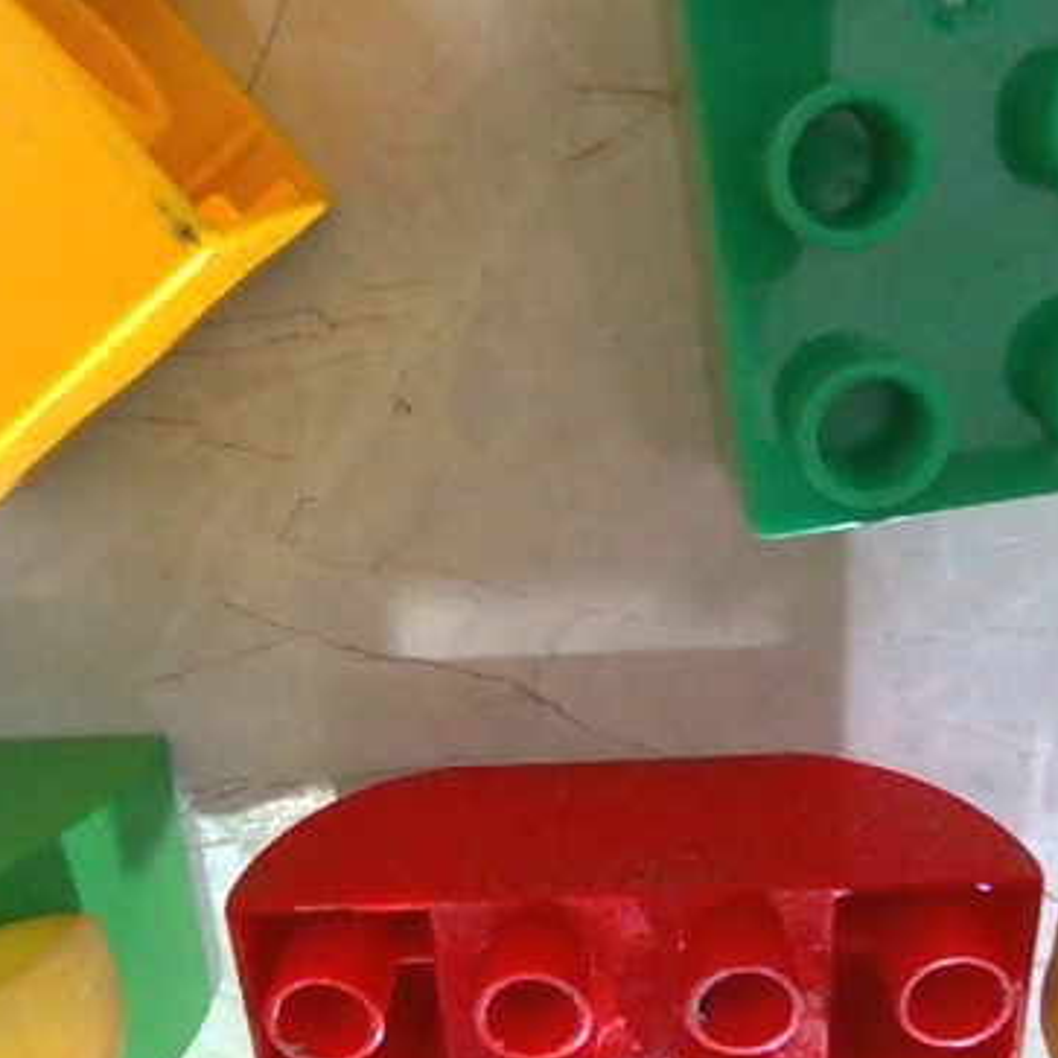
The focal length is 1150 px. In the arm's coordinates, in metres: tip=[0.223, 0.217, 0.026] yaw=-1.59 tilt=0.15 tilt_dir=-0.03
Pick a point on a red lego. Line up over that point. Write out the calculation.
Red lego: at (733, 977)
Where the gripper would land: (579, 969)
Offset right in the image ≈ 0.012 m
Offset up in the image ≈ 0.002 m
Image right, in the arm's axes = (cos(yaw), sin(yaw)) = (cos(-1.59), sin(-1.59)) = (-0.019, -1.000)
Image up, in the arm's axes = (-sin(yaw), cos(yaw)) = (1.000, -0.019)
Move = offset right × image right + offset up × image up = 0.012 × (-0.019, -1.000) + 0.002 × (1.000, -0.019) = (0.002, -0.012) m
Goal = tip + move = (0.223, 0.217) + (0.002, -0.012) = (0.225, 0.205) m
Distance to move = √(0.002² + (-0.012)²) = 0.012 m
Lined up before the move (within 0.02 m)? 0.012 < 0.02, so yes
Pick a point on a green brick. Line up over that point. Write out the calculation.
Green brick: at (954, 39)
Where the gripper would land: (579, 969)
Offset right in the image ≈ 0.022 m
Offset up in the image ≈ 0.068 m
Image right, in the arm's axes = (cos(yaw), sin(yaw)) = (cos(-1.59), sin(-1.59)) = (-0.019, -1.000)
Image up, in the arm's axes = (-sin(yaw), cos(yaw)) = (1.000, -0.019)
Move = offset right × image right + offset up × image up = 0.022 × (-0.019, -1.000) + 0.068 × (1.000, -0.019) = (0.068, -0.023) m
Goal = tip + move = (0.223, 0.217) + (0.068, -0.023) = (0.291, 0.194) m
Distance to move = √(0.068² + (-0.023)²) = 0.072 m
Lined up before the move (within 0.02 m)? 0.072 ≥ 0.02, so no
